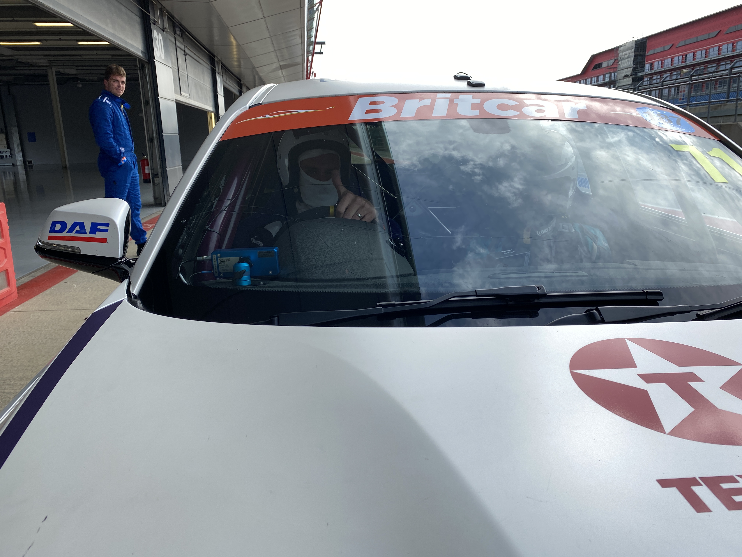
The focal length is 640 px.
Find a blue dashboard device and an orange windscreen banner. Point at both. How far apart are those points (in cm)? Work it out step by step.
Blue dashboard device: pixel (256, 259), depth ≈ 164.2 cm
Orange windscreen banner: pixel (455, 110), depth ≈ 183.7 cm
Gap across the image ≈ 69.2 cm
Depth gap = 183.7 - 164.2 = 19.5 cm
Straight-line distance = sqrt(gap across the image^2 + depth gap^2) = sqrt(69.2^2 + 19.5^2) = 71.9 cm
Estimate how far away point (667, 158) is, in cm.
183.8
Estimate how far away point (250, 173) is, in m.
1.758
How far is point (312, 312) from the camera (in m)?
1.476
